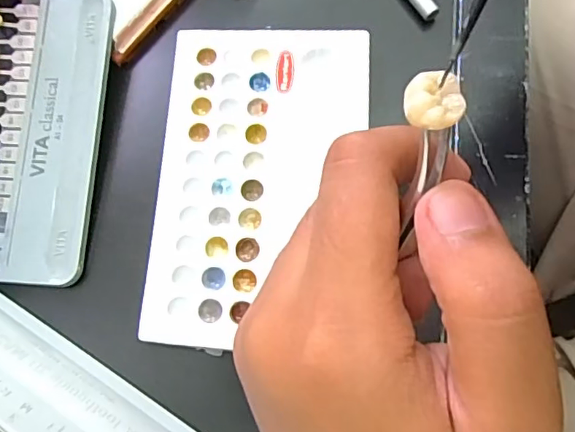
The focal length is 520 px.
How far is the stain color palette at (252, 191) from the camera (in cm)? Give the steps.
Opposite edges: (271, 29), (228, 352)
True size ≈ 14.6 cm
Apparent size = sqrt((271 - 228)^2 + (352 - 29)^2) = 326 px
Distance from the camera = focal length * true size / apparent size = 520 * 14.6 / 326 = 23.3 cm
